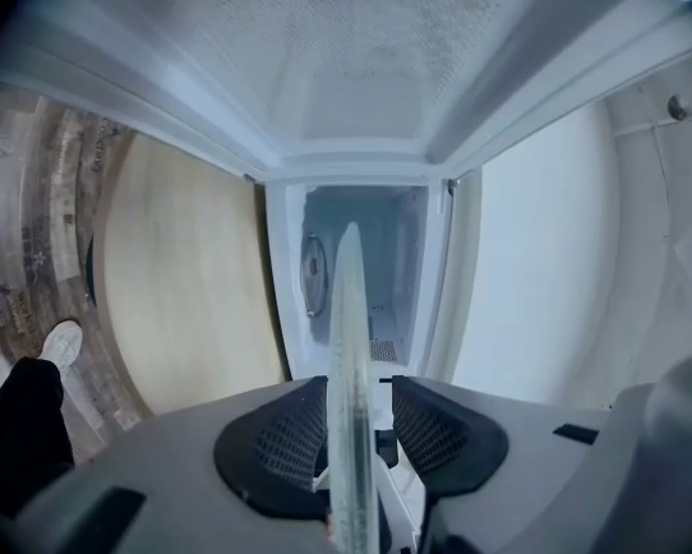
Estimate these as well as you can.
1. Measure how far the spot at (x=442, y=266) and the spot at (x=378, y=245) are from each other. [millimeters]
268 mm
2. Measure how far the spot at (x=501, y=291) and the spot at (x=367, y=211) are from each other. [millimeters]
912 mm
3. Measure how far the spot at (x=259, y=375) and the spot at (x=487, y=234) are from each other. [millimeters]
1063 mm
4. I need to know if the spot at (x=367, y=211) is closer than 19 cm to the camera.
No
